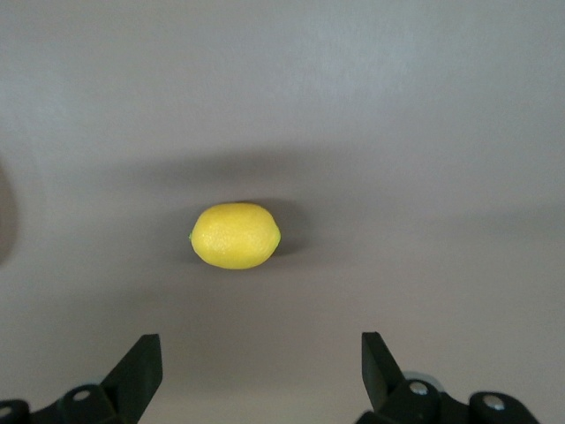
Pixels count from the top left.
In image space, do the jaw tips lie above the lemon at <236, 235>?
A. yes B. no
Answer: B. no
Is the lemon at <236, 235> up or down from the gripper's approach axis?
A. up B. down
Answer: A. up
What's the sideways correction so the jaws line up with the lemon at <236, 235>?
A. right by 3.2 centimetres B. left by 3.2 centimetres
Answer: B. left by 3.2 centimetres
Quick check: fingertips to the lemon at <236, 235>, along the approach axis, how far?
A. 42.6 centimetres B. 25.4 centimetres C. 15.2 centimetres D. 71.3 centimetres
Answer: C. 15.2 centimetres
